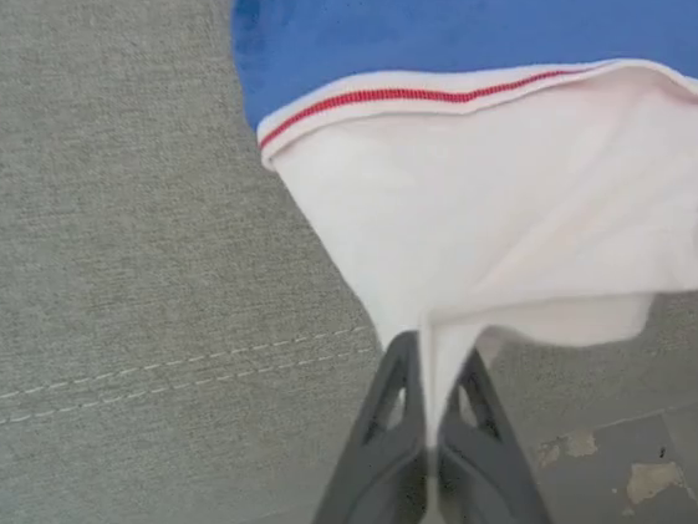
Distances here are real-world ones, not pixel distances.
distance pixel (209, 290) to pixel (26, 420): 62 millimeters
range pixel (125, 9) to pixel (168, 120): 39 millimeters
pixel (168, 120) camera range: 200 millimeters
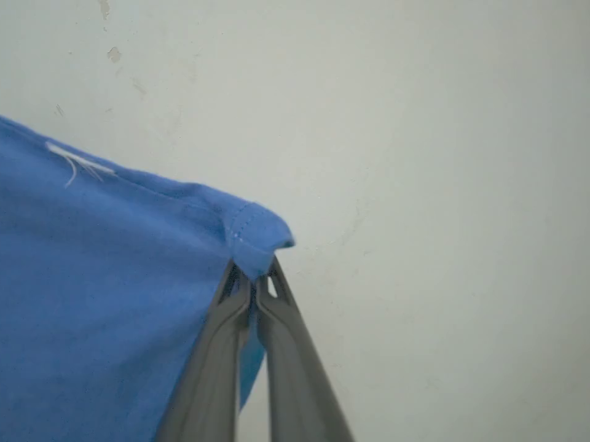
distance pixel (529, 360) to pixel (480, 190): 234 millimeters
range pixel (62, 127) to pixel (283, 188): 280 millimeters
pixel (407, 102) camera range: 338 millimeters
